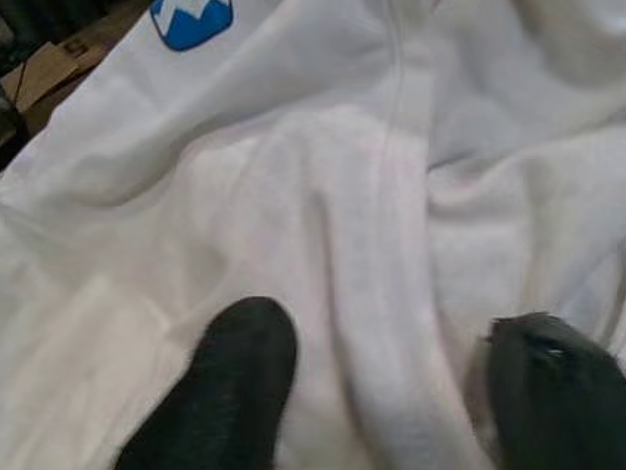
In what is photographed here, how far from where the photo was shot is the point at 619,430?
0.064m

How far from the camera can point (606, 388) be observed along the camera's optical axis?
0.070 metres

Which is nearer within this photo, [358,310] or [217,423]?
[217,423]

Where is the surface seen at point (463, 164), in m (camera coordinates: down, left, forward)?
(-0.014, -0.030, 0.121)

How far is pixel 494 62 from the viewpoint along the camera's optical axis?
0.410ft

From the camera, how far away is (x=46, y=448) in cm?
13.5

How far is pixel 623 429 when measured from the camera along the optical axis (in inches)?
2.54

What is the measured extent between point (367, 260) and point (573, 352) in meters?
0.043

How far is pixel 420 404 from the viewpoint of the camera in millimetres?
93

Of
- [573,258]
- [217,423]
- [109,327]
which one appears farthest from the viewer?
[109,327]

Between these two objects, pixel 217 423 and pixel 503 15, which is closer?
pixel 217 423

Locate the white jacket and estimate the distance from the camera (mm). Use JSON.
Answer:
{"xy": [423, 159], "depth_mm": 121}

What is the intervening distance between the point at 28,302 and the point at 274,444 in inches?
4.94

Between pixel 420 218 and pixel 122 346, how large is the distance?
78 millimetres

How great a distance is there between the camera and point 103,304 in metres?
0.158

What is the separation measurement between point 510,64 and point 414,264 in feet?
0.160

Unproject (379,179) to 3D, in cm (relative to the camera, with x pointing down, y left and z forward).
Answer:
(-1.1, -1.3, 12.1)

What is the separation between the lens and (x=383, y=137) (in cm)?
12.7
